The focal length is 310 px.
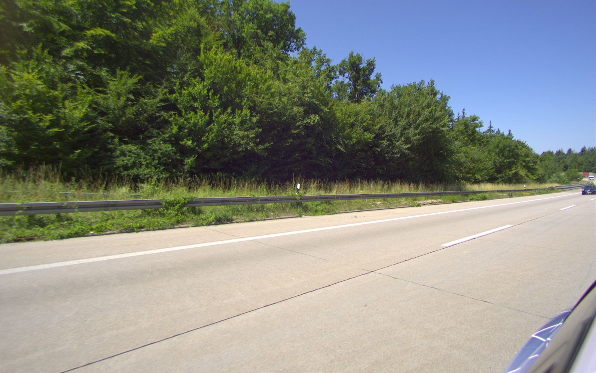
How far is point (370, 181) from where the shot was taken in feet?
83.8

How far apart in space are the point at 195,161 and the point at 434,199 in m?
18.1

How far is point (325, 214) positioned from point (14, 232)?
10863 millimetres

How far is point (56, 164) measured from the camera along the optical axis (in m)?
12.5

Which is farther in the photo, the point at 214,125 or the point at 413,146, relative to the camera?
the point at 413,146

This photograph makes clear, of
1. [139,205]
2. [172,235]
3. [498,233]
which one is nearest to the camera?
[172,235]

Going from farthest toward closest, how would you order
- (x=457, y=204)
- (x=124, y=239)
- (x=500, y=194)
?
(x=500, y=194) > (x=457, y=204) > (x=124, y=239)

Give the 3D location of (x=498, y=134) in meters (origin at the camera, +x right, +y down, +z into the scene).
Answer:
(39.48, -8.98, 59.35)

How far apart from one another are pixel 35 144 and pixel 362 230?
12857mm

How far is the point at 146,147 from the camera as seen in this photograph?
14873 mm

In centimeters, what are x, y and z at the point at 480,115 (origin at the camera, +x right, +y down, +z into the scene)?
(4096, -1429, 6771)

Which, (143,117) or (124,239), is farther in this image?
(143,117)

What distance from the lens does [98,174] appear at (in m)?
13.9

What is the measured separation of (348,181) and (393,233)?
1593cm

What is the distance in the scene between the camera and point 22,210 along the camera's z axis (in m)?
8.12

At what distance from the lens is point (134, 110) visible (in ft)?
53.5

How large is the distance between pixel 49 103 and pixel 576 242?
1854cm

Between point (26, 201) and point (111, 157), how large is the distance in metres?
5.72

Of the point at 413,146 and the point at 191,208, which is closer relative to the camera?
the point at 191,208

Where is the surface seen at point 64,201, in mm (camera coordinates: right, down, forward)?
(-7753, 614, 10424)

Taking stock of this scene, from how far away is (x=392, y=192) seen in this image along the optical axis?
2032 centimetres

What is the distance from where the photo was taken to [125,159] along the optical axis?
13680 millimetres

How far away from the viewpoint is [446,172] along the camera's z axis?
35284mm
